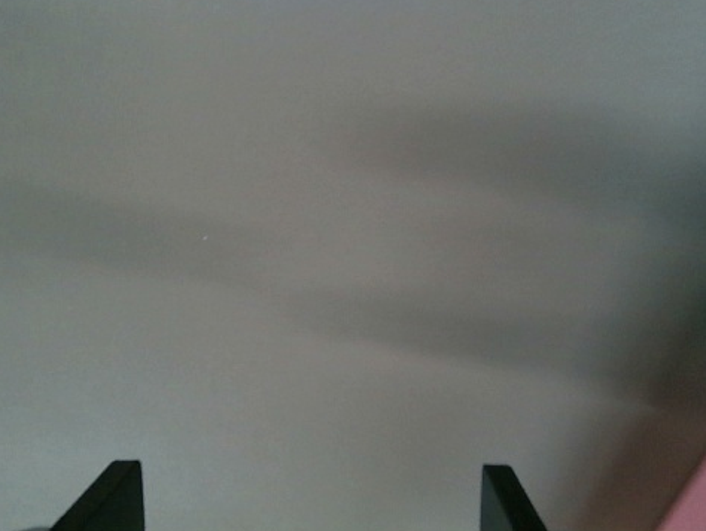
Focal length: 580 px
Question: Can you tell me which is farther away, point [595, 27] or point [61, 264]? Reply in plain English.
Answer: Point [61, 264] lies farther out.

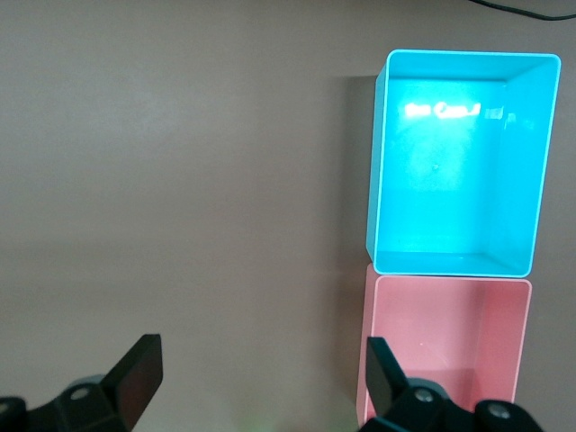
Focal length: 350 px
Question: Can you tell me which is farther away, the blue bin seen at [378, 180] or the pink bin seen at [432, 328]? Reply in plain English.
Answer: The pink bin lies farther out.

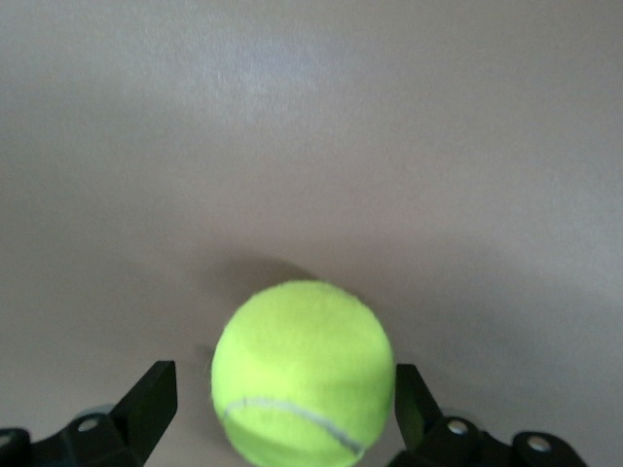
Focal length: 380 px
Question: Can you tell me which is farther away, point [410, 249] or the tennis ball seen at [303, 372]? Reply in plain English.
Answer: Point [410, 249] lies farther out.

